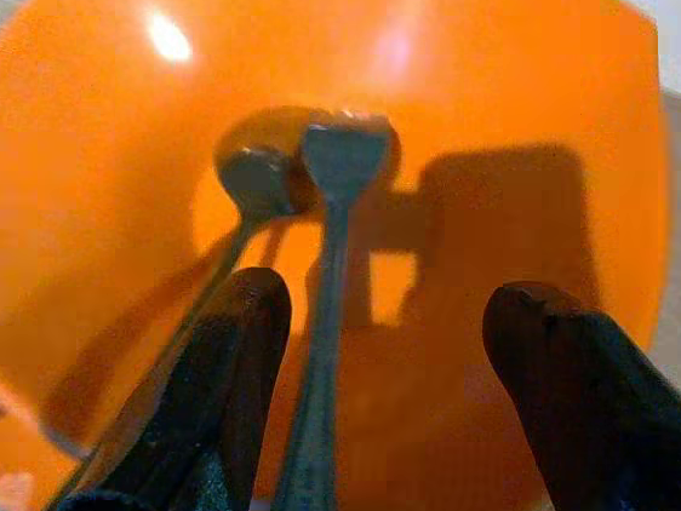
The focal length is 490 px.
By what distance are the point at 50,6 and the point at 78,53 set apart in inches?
0.50

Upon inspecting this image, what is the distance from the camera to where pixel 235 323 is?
0.250ft

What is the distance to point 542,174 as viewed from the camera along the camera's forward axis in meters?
0.150

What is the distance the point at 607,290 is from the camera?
0.400 ft

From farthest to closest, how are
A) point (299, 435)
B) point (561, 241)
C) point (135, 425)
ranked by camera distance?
point (561, 241), point (299, 435), point (135, 425)

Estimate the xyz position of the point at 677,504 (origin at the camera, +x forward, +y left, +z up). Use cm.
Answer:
(5.4, -3.8, -2.8)

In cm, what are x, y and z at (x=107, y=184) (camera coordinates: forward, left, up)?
(15.1, 7.1, 2.2)

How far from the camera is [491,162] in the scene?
164 millimetres

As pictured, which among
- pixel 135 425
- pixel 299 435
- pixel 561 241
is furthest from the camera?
pixel 561 241

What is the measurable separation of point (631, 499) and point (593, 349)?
0.065 feet

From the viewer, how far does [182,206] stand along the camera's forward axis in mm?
172

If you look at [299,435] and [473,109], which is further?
[473,109]

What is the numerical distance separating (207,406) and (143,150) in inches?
4.76

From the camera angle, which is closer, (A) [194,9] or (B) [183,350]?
(B) [183,350]

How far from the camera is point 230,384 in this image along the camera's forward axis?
6.6 cm

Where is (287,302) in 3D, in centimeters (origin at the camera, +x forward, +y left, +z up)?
(10.3, 1.1, -1.0)

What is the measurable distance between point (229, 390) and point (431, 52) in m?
0.142

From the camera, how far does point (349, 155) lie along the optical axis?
6.82 inches

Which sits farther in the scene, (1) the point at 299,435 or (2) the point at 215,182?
(2) the point at 215,182

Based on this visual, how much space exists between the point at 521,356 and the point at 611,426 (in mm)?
28

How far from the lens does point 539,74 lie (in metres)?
0.155

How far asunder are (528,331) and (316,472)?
0.045 meters

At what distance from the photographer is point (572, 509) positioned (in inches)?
2.83
